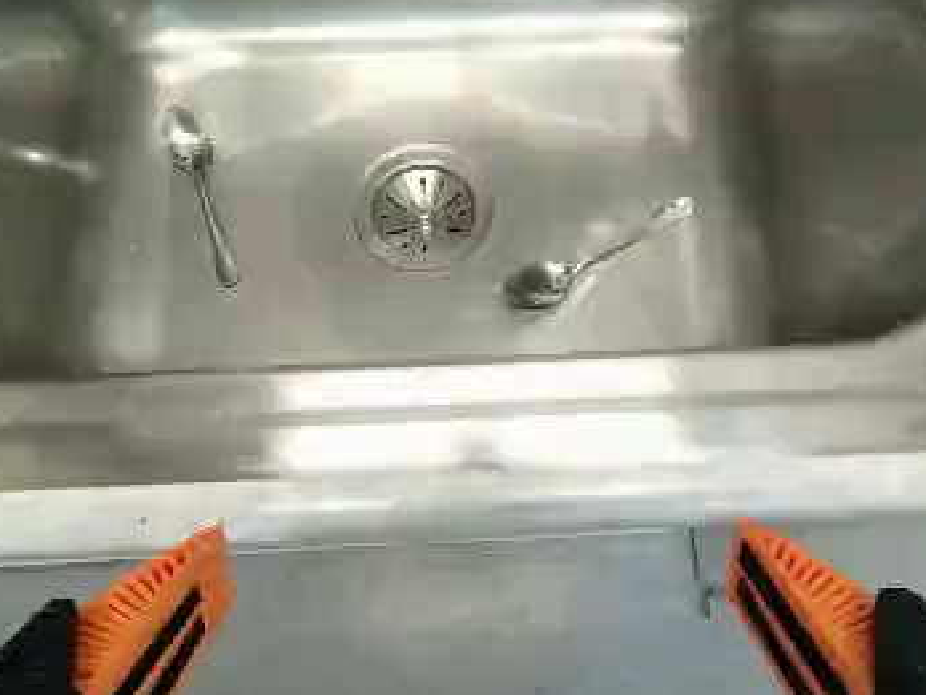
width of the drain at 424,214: 10.1 cm
